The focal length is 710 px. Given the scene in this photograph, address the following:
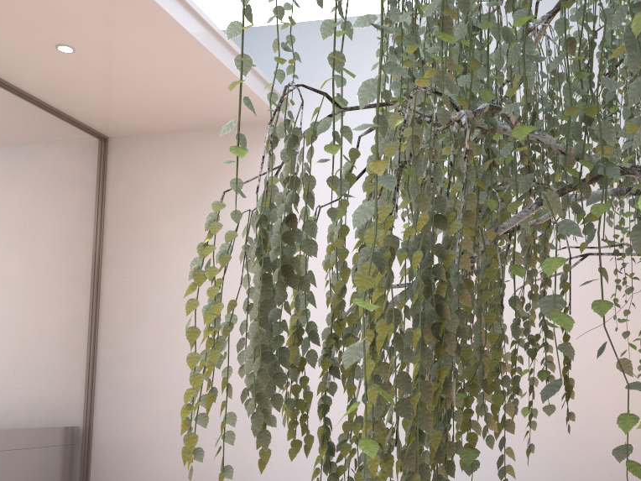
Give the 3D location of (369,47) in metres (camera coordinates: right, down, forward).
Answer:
(0.27, -1.10, 4.25)

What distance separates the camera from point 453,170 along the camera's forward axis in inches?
41.2

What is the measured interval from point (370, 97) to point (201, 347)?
3.55m

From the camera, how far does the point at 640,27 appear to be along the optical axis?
1.92ft

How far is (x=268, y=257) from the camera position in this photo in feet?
3.07

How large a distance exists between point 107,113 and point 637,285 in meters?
3.05

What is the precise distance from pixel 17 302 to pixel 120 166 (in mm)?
1065

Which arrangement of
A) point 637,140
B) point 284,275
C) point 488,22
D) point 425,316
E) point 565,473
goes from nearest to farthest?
point 637,140 → point 425,316 → point 284,275 → point 488,22 → point 565,473

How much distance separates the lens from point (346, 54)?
4294mm

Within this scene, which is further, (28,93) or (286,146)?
(28,93)

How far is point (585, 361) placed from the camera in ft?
11.2

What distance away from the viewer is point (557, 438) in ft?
11.1

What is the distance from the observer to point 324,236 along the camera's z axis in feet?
13.4

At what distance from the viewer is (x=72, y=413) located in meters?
4.22

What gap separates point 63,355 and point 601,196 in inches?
148

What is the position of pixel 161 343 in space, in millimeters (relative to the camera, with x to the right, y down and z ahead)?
(-867, 597, 4307)

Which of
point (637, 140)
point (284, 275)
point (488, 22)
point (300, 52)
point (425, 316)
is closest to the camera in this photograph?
point (637, 140)

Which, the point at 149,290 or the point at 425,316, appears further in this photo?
the point at 149,290

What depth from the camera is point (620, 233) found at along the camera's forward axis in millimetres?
3494

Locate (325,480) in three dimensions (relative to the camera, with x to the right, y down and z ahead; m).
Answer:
(0.04, 1.28, 3.78)

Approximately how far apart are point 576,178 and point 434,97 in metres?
0.42

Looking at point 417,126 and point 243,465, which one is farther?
point 243,465

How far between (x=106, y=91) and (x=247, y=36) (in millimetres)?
910
